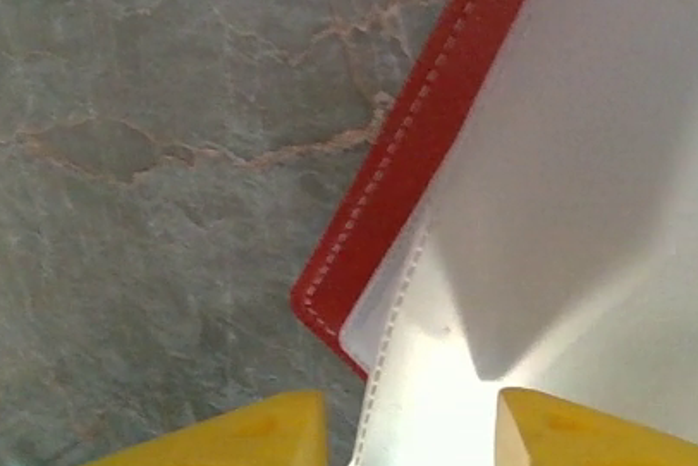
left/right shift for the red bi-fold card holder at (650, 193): right: 1.2 inches
